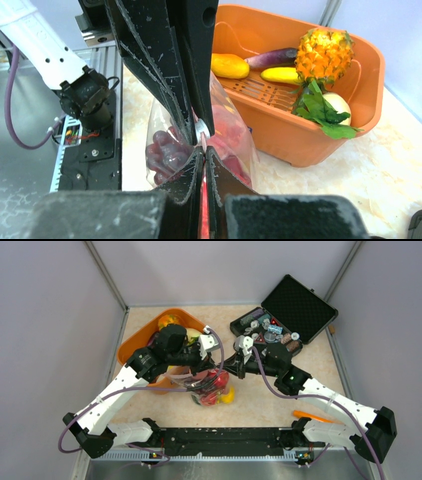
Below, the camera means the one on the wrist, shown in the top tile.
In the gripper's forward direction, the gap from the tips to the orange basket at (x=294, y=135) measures 12.4 centimeters.
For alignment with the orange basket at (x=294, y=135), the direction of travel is right.
